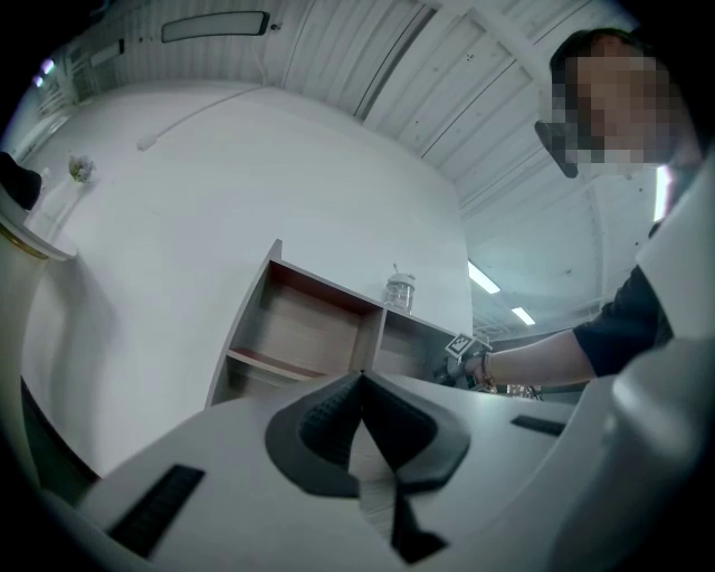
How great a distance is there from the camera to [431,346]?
0.605 m

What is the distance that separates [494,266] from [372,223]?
2.682m

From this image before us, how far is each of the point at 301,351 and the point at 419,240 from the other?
736 millimetres

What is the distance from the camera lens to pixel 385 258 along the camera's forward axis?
2.228 feet

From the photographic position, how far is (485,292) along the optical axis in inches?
116.31

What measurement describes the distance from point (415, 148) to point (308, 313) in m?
1.756

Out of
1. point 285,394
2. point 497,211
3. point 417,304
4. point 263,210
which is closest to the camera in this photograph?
point 285,394

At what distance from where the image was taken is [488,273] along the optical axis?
247.5 centimetres

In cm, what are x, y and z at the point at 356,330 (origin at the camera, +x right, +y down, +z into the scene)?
(-0.3, 13.8, 51.9)

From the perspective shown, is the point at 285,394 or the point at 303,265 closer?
the point at 285,394

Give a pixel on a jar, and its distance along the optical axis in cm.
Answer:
[399,292], 52.8 cm

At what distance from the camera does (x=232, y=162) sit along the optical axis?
513mm

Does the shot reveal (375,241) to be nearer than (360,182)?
Yes

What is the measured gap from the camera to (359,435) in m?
0.415

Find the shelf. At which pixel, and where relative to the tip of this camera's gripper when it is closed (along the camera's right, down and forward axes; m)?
(303, 325), offset (-0.162, 0.058, 0.346)

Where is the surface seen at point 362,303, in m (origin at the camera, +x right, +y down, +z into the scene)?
(0.013, 0.046, 0.446)

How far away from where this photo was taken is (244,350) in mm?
332

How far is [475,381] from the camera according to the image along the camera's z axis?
11.68 inches

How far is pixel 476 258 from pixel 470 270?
0.598m
